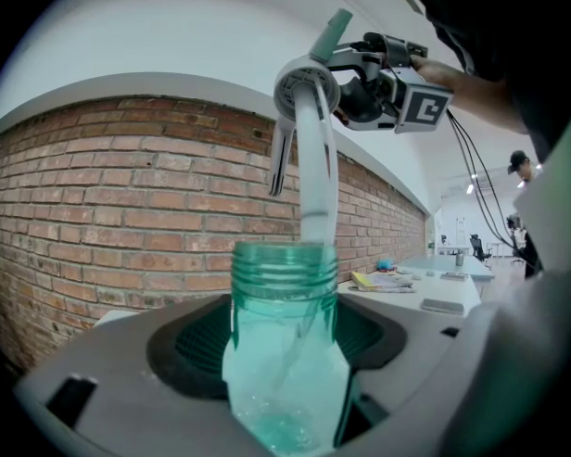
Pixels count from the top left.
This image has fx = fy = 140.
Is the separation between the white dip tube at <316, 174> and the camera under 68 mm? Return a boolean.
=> False
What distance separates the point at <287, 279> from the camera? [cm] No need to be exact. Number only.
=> 6
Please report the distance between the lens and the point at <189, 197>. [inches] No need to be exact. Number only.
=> 14
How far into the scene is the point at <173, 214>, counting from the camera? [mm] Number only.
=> 333
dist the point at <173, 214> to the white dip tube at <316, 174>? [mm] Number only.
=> 413
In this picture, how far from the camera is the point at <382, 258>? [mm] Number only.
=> 910
